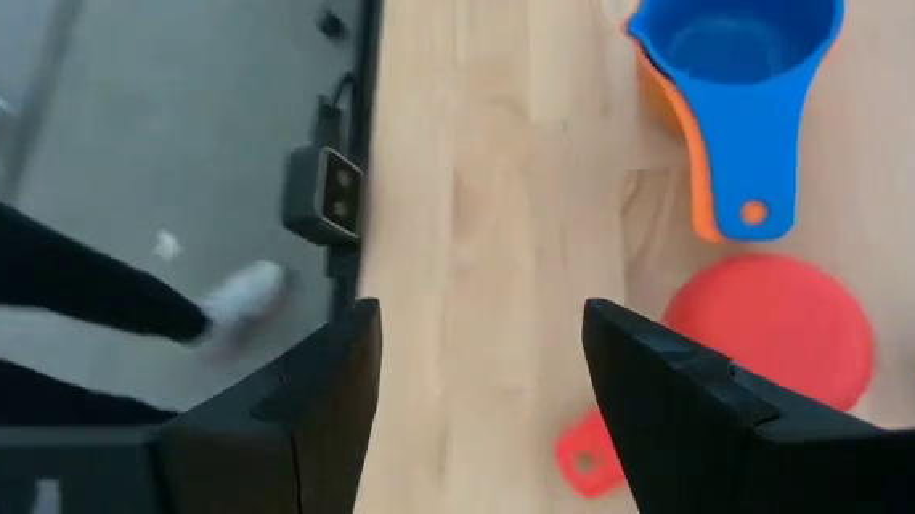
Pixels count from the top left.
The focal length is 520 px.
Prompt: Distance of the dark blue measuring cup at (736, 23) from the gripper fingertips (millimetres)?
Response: around 225 millimetres

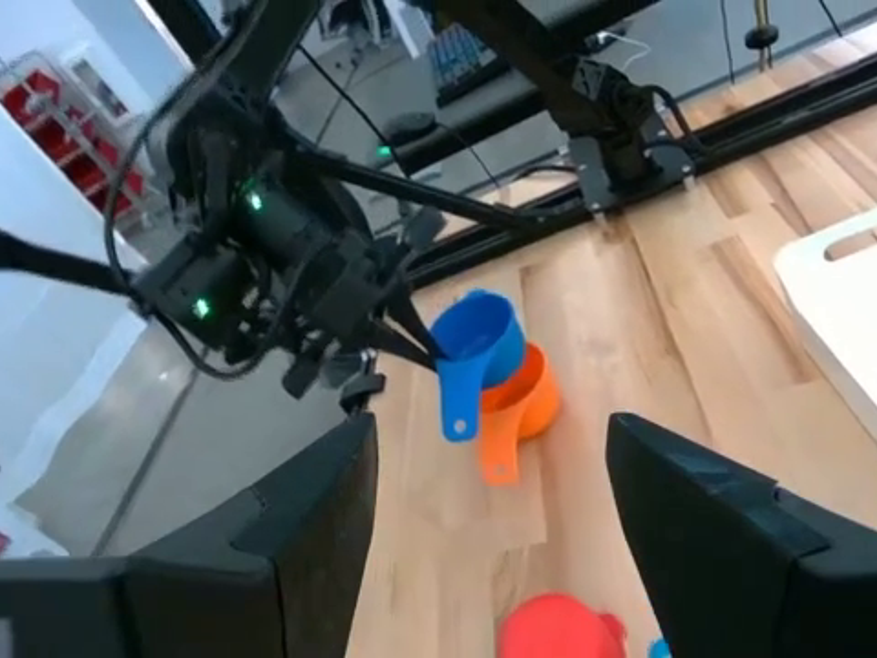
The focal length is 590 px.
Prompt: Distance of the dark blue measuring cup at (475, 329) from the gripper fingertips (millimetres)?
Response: around 411 millimetres

